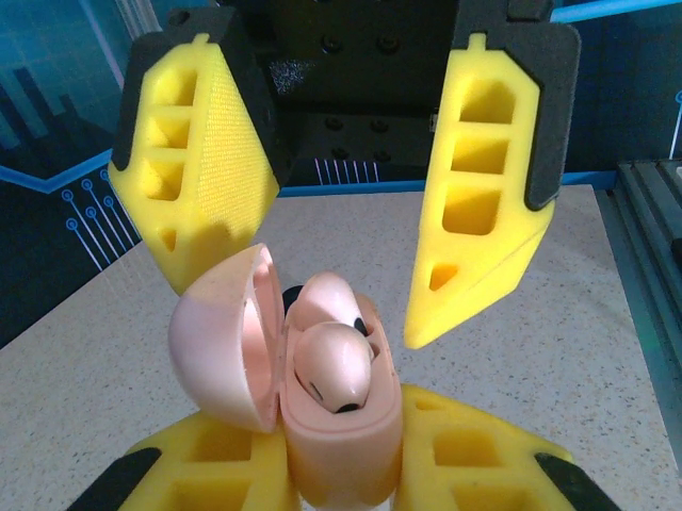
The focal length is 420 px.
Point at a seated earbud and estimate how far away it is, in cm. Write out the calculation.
Pixel: (333, 357)
Endpoints: (332, 323), (332, 412)
Size in pixels = 412 − 323 = 89 px
Real size ≈ 1.5 cm
Depth = focal length × real size ÷ size in pixels = 420 × 1.5 ÷ 89 = 7.1 cm
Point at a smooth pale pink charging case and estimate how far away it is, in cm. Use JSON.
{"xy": [230, 340], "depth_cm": 6.4}
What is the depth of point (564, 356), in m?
0.34
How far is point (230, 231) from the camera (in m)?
0.12
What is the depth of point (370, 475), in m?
0.07
